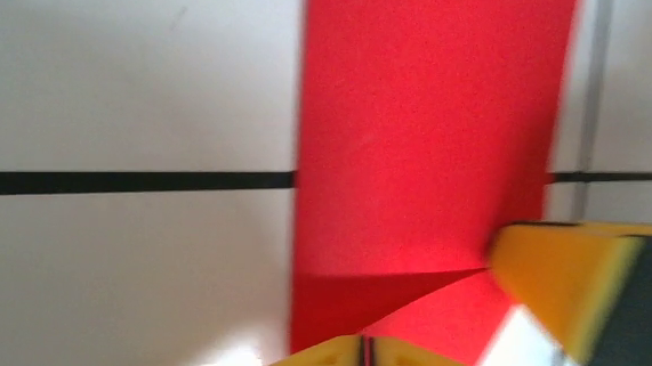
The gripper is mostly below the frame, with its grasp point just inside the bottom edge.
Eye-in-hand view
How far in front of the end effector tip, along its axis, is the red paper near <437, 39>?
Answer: 55 millimetres
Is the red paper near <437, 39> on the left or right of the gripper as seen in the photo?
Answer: right
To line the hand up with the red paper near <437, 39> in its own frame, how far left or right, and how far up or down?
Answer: 18 millimetres right, 56 millimetres up
